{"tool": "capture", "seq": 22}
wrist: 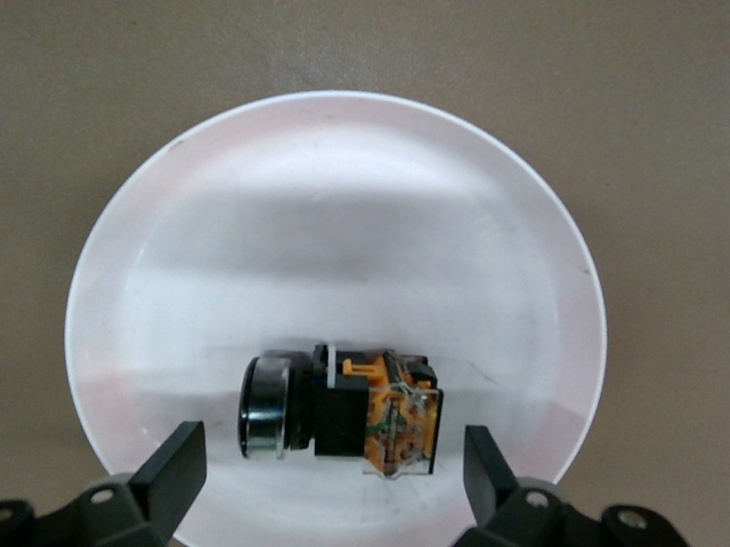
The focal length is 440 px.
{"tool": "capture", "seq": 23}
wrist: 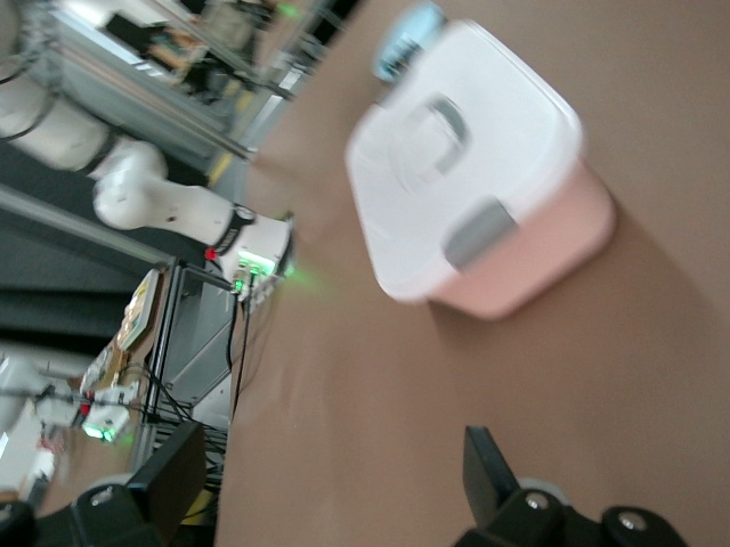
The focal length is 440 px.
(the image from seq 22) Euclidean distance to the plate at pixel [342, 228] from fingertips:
8 centimetres
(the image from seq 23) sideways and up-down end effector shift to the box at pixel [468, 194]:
10 centimetres to the right; 10 centimetres up
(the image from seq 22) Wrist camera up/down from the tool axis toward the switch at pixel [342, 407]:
Up
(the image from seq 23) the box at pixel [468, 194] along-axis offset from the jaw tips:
23 centimetres
